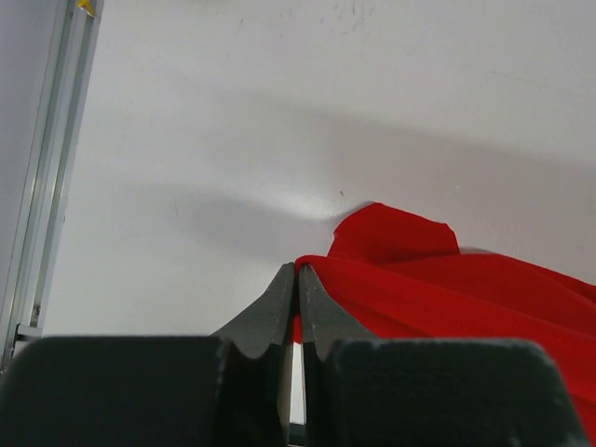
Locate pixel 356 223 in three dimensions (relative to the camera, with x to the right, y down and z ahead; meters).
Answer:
(0.063, -0.007, 0.412)

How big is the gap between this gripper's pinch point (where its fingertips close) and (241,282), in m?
0.268

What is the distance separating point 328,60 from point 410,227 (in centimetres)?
20.8

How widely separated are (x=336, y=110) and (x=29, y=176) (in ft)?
1.156

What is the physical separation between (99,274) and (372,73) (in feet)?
1.227

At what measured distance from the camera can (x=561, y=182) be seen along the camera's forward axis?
0.426 m

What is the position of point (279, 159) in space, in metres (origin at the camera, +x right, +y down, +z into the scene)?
(-0.022, -0.077, 0.403)

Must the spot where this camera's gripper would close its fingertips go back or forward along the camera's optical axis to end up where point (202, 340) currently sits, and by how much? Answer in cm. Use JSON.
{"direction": "back", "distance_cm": 11.7}

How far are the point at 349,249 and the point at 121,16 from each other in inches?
13.86

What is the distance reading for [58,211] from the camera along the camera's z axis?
15.78 inches

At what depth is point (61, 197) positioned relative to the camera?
0.400 m

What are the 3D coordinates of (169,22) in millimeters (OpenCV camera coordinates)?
(-140, -222, 389)

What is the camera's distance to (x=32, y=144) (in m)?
0.409

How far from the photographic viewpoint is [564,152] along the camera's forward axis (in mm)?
425

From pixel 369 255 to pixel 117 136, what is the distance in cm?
30.5

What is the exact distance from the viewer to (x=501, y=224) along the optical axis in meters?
0.423

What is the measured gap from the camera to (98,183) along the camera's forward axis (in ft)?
1.287

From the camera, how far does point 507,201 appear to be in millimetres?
422

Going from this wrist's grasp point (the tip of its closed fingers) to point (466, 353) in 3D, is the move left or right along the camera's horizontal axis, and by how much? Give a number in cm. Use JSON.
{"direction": "right", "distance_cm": 1.6}

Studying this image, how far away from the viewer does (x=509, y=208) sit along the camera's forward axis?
42.3 centimetres

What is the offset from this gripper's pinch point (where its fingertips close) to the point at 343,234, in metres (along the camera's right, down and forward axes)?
(0.050, -0.012, 0.262)

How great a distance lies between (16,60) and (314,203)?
1.149 ft
